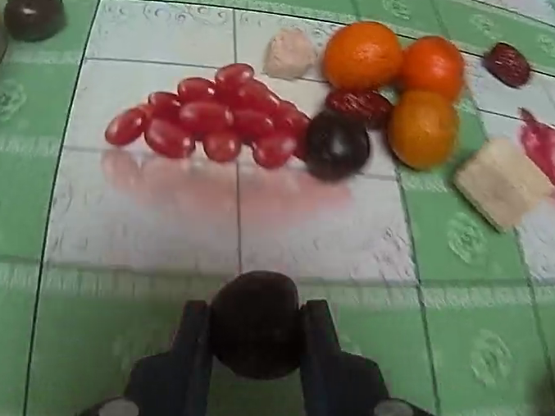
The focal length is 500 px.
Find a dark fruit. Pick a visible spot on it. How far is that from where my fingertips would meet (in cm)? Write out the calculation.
Where the fingertips would meet: pixel (251, 316), depth: about 13.1 cm
Dark fruit: pixel (253, 310), depth: about 11.2 cm
Forward = object depth - fingertip depth = 11.2 - 13.1 = -1.9 cm
Right of the fingertips: about 0.0 cm
Down from the fingertips: about -0.6 cm
Total distance = sqrt(forward^2 + right^2 + down^2) = sqrt((-1.9)^2 + 0.0^2 + (-0.6)^2) = 2.0 cm
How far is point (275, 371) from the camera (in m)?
0.113
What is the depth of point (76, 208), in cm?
16.9
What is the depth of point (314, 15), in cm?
25.2
